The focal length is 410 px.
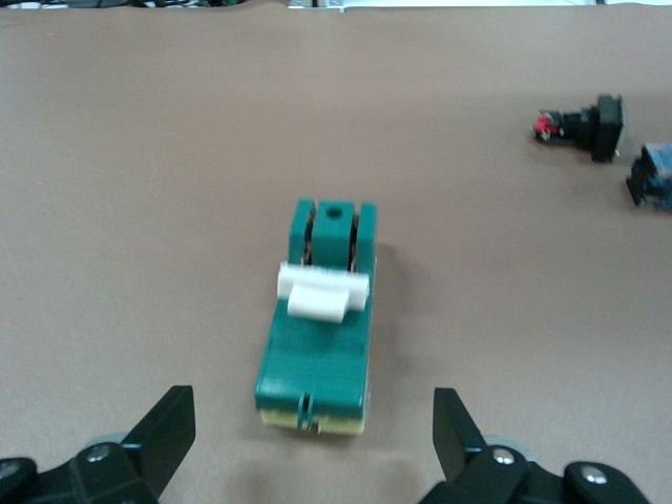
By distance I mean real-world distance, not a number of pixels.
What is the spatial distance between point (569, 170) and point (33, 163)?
42.6 centimetres

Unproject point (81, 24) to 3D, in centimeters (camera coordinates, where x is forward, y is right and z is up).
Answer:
(58.2, -37.2, 33.5)

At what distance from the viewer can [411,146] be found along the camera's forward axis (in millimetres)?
336

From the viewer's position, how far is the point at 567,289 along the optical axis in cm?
22.7

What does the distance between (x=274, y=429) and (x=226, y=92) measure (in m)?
0.350

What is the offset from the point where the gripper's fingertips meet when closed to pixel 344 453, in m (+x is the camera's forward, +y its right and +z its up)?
(0.005, 0.013, -0.020)

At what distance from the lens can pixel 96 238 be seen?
264 mm

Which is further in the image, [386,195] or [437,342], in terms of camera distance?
[386,195]

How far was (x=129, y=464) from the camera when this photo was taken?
0.329 feet

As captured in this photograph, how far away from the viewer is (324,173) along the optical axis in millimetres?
310

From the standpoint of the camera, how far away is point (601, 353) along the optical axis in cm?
19.8

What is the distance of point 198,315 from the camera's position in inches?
8.67

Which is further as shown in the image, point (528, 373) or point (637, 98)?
point (637, 98)

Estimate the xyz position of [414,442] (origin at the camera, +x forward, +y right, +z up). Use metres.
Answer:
(0.171, 0.032, -0.079)

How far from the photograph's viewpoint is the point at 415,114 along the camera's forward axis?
1.224 ft

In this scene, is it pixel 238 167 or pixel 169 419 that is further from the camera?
pixel 238 167

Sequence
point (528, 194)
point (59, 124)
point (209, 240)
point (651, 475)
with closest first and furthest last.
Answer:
point (651, 475) → point (209, 240) → point (528, 194) → point (59, 124)

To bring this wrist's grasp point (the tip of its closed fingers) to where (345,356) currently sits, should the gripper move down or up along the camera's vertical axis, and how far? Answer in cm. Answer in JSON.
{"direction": "up", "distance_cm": 2.1}

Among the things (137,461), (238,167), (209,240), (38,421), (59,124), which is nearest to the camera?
(137,461)

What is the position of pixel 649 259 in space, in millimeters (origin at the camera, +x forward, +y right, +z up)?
(242, 186, -2)

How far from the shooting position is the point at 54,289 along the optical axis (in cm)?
23.5

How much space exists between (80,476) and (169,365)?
10.5 centimetres

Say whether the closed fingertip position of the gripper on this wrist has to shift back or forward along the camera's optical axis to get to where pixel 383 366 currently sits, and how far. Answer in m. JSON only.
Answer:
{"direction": "forward", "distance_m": 0.032}

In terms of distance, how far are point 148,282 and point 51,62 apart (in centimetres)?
41.9

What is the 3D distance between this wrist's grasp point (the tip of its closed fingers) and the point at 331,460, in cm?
2.3

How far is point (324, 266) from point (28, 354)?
0.519ft

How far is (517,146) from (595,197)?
7.7cm
